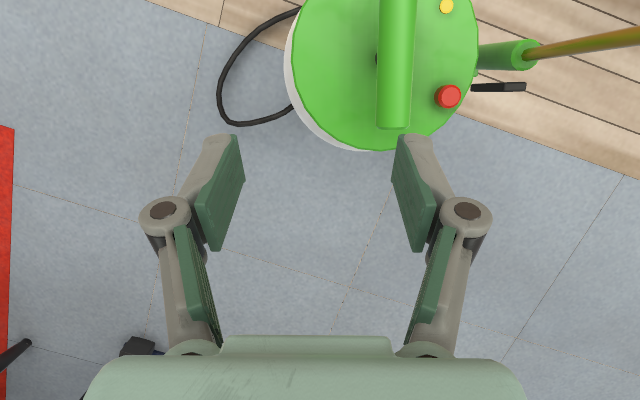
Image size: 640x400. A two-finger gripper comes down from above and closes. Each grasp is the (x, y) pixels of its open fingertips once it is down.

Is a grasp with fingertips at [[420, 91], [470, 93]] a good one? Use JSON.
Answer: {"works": true}

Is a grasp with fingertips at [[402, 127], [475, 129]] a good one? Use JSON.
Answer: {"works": false, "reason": "misses"}

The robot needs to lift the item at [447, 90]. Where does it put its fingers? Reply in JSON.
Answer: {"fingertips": [[440, 121], [448, 70]]}

